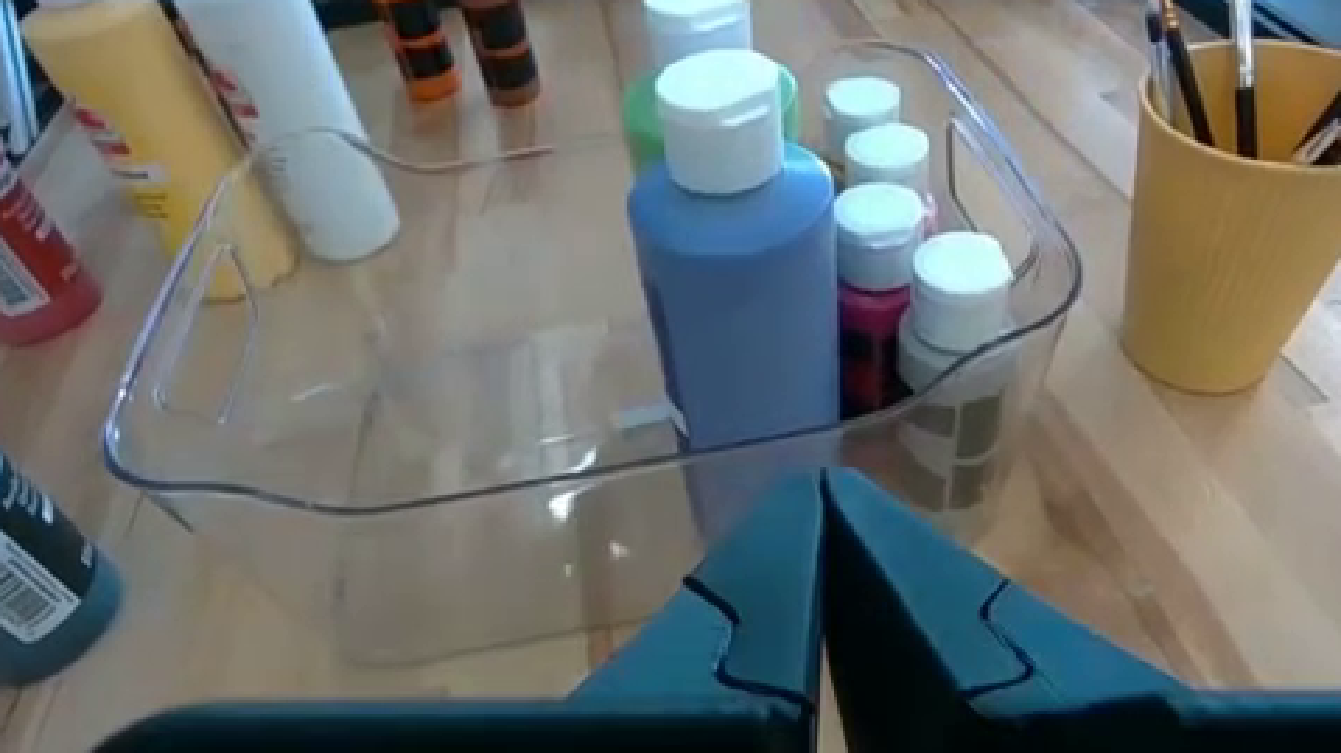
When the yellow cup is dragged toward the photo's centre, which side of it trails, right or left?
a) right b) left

a)

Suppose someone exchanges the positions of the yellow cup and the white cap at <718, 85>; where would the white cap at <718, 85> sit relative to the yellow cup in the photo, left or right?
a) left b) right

b)

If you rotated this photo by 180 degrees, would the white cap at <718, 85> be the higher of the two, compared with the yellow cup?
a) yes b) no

b)

